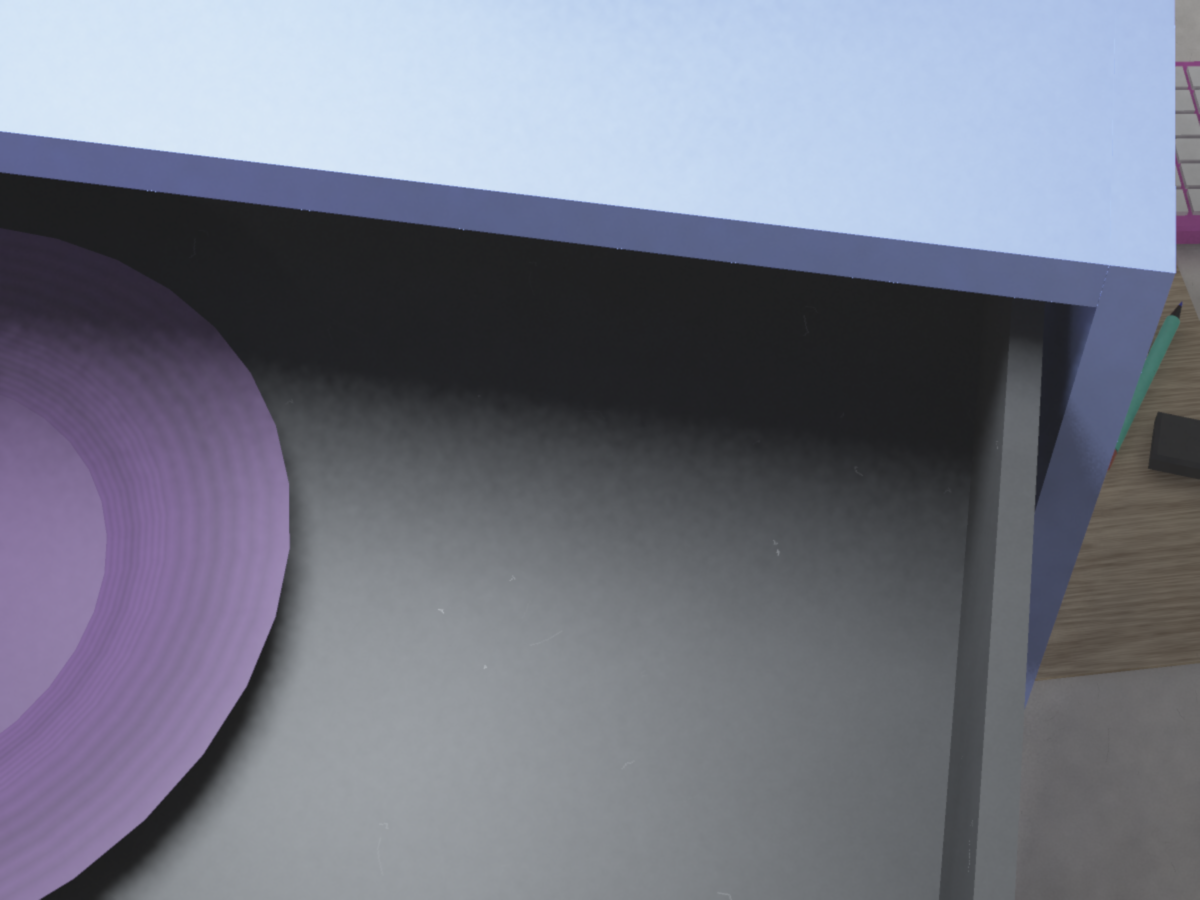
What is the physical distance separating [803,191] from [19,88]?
195 millimetres

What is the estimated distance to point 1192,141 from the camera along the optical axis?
1.032 meters

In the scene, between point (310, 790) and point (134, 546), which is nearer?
point (310, 790)

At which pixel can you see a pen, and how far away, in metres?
(1149,371), 0.950 metres

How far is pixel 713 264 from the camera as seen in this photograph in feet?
1.861

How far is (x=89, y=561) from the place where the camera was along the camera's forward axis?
1.646 feet

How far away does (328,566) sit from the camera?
505mm

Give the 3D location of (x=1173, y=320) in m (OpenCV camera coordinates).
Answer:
(0.292, -0.066, 0.969)

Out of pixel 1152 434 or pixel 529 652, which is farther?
pixel 1152 434

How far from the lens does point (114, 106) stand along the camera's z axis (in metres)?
0.466

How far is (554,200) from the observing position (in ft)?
1.465

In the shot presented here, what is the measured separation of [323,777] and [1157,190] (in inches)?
9.63

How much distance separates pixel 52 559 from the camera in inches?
19.77

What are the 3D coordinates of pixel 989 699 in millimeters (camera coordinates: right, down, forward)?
(82, 53, 402)

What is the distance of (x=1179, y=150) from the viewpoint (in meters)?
1.028

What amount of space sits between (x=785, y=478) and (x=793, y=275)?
2.93 inches

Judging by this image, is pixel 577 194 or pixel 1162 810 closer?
pixel 577 194
